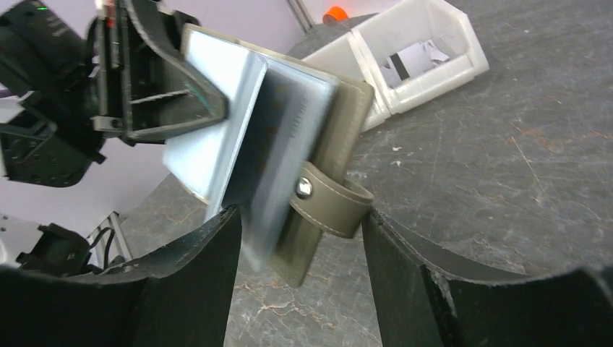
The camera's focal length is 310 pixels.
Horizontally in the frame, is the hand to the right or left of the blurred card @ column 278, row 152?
right

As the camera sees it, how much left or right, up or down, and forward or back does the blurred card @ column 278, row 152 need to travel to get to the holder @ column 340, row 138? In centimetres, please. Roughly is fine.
right: 3, up: 0, back: 2

